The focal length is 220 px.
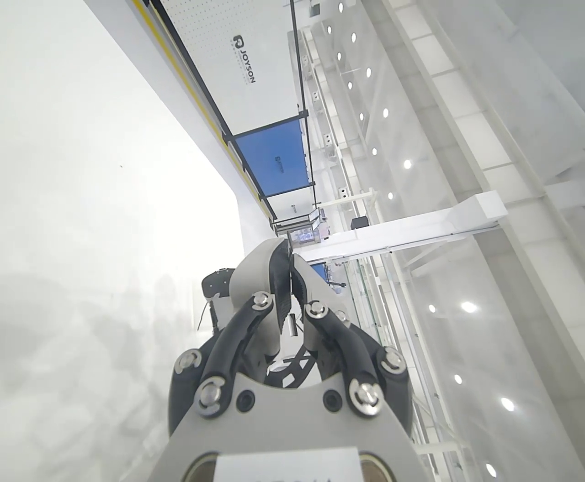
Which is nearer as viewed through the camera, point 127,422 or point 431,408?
point 127,422

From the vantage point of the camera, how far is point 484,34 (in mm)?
2290

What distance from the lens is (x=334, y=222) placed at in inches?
188.76

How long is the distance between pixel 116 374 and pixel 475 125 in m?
4.051

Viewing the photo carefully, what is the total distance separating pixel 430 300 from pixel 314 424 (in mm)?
4857

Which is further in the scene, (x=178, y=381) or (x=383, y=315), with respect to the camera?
(x=383, y=315)

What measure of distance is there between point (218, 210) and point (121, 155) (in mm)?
290

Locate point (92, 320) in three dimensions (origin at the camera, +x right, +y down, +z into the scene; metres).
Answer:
(-0.201, 0.068, 0.209)

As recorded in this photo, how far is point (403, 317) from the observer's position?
4426 mm

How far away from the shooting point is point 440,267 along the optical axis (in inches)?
143.65

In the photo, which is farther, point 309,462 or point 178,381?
point 178,381

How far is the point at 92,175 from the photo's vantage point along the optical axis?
0.240 m

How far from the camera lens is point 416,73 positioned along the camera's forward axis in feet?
11.048

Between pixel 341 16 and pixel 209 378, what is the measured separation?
22.410 ft

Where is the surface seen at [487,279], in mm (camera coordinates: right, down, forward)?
(2754, 353, 2807)

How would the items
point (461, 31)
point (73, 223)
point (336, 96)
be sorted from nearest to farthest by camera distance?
point (73, 223) < point (461, 31) < point (336, 96)

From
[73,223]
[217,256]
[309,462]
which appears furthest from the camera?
[217,256]

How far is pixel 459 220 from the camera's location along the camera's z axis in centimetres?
267.5

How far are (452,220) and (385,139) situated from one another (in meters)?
2.416

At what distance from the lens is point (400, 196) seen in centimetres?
416.9

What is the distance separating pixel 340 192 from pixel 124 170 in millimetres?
4911

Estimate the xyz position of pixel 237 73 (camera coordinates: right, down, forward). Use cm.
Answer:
(-46.7, -168.7, 190.7)

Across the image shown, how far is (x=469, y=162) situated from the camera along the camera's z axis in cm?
267.2
